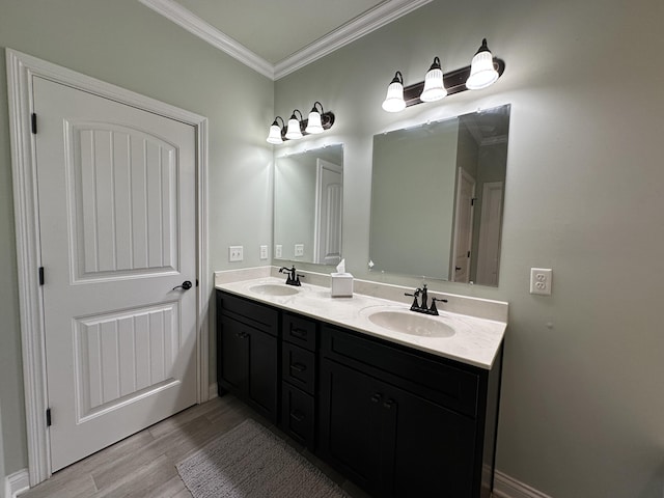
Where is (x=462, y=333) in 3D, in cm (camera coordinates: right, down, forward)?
(59, 38, 119)

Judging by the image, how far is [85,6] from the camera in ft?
4.45

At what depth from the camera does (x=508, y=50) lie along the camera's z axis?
1.26 meters

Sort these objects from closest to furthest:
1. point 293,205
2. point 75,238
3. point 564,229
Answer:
point 564,229
point 75,238
point 293,205

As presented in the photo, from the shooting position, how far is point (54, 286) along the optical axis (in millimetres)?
1345

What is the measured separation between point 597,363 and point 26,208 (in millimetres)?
2669

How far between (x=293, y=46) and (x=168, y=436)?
2816 mm

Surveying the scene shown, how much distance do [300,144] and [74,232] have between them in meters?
1.57

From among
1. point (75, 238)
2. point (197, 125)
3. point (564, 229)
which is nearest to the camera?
point (564, 229)

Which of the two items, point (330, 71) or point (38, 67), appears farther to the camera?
point (330, 71)

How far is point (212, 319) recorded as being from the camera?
6.63 feet

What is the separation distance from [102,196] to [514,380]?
237 centimetres

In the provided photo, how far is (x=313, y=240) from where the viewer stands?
6.98 ft

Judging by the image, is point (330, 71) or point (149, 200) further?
point (330, 71)

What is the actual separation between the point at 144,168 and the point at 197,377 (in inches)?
58.4

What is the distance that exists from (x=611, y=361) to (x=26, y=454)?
8.97ft

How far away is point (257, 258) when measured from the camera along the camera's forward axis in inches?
91.3

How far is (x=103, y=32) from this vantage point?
1418 mm

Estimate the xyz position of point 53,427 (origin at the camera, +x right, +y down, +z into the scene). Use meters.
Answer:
(-1.45, 0.93, 1.37)

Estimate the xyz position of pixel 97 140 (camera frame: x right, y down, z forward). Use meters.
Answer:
(-1.27, -0.59, 1.42)

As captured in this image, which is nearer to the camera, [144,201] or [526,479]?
[526,479]

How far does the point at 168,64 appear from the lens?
1.68 m

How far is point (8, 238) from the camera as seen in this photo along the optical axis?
1219 millimetres
